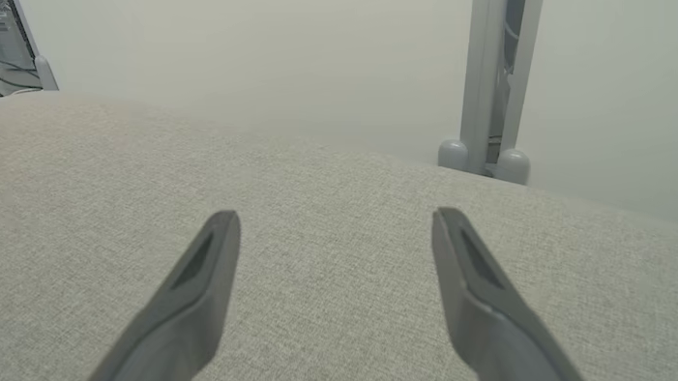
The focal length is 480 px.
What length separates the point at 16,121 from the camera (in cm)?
45.8

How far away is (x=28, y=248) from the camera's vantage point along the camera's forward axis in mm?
276

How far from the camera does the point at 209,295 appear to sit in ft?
0.270

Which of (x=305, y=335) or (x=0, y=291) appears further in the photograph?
(x=0, y=291)

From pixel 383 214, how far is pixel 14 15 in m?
1.588

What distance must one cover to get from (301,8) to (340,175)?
382 millimetres

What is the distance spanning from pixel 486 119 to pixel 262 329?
0.471 metres

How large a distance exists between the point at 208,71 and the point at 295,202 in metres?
0.553

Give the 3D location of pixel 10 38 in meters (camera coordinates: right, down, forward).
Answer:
(-1.016, -0.471, 1.429)

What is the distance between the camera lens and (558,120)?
0.562 meters

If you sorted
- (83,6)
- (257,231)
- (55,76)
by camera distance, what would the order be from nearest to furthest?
(257,231), (83,6), (55,76)

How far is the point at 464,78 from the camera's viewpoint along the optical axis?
1.917 ft

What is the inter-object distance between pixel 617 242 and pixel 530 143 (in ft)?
1.122

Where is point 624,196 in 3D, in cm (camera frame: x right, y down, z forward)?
(33.6, 0.7, 56.5)

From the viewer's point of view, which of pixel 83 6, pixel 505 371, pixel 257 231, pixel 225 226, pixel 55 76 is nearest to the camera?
pixel 505 371

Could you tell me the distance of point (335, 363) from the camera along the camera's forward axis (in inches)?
7.97

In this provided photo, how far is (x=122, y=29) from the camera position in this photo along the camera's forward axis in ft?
2.743

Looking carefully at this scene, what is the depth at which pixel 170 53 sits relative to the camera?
809 millimetres

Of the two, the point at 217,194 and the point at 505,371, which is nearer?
the point at 505,371

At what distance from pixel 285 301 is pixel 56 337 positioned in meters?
0.107

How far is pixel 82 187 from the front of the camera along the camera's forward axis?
1.093ft

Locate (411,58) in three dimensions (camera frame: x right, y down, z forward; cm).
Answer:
(9.1, -16.7, 60.1)

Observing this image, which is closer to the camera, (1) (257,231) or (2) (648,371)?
(2) (648,371)
